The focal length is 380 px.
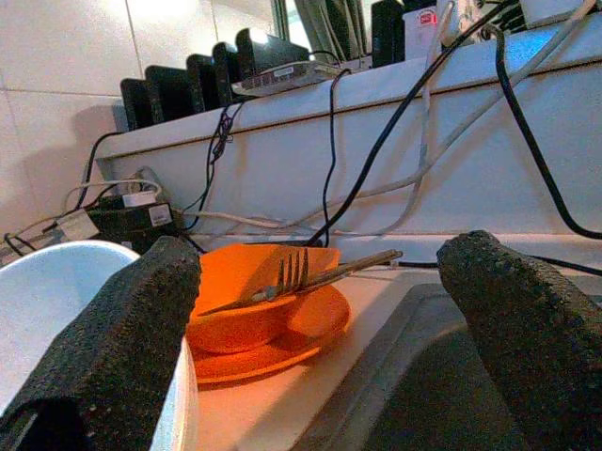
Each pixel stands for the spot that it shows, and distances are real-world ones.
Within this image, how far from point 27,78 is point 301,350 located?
68.8cm

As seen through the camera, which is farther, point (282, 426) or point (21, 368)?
point (282, 426)

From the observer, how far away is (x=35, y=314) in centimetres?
17.4

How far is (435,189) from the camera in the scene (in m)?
0.414

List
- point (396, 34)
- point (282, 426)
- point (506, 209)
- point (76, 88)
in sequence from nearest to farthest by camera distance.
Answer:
1. point (282, 426)
2. point (506, 209)
3. point (396, 34)
4. point (76, 88)

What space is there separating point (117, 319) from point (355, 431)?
0.193m

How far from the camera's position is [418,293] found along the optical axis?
0.372 meters

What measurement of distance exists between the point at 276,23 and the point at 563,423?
1360mm

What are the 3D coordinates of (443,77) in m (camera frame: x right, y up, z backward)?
(0.140, 0.138, -0.366)

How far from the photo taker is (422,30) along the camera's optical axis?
1.398 feet

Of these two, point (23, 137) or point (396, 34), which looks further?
point (23, 137)

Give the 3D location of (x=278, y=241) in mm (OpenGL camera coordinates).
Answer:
(-29, -31, -524)

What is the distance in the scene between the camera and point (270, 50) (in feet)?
1.892

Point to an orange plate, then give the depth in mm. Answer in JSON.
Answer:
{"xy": [283, 349], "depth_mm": 304}

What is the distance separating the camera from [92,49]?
0.740 meters

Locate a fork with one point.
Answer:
[283, 283]

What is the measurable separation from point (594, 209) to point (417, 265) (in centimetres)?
17.2

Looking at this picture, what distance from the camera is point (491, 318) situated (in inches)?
3.25

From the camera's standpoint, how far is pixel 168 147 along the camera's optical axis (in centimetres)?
63.7
